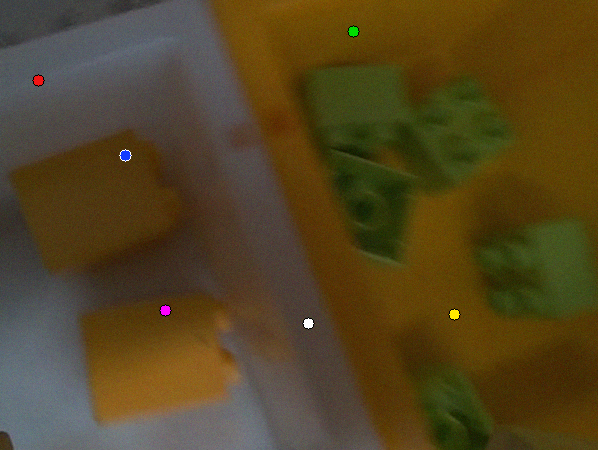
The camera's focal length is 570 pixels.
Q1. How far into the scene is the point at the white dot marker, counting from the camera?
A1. 13 centimeters

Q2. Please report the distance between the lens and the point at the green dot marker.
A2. 16 centimeters

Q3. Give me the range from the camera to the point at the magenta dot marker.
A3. 16 centimeters

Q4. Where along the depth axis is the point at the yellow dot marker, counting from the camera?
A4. 22 centimeters

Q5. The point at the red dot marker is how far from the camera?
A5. 12 centimeters

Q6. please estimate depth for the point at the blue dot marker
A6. 16 centimeters

